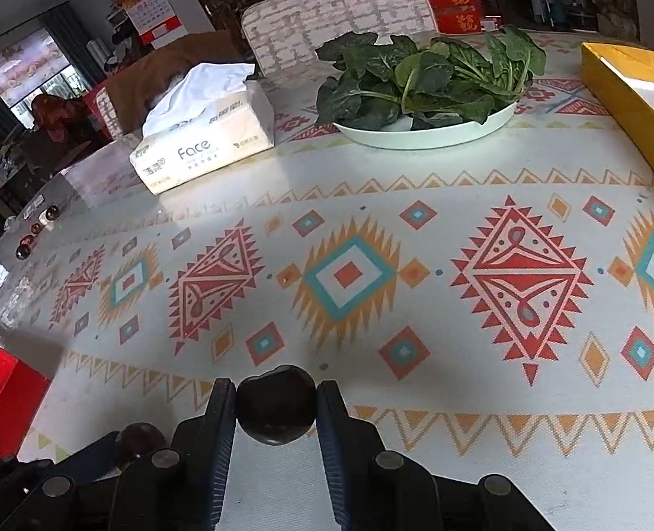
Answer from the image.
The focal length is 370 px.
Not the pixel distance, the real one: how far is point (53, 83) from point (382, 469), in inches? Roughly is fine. roughly 274 inches
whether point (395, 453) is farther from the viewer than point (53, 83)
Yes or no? no
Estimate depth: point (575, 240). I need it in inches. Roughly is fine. roughly 6 inches
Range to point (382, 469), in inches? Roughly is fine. roughly 3 inches
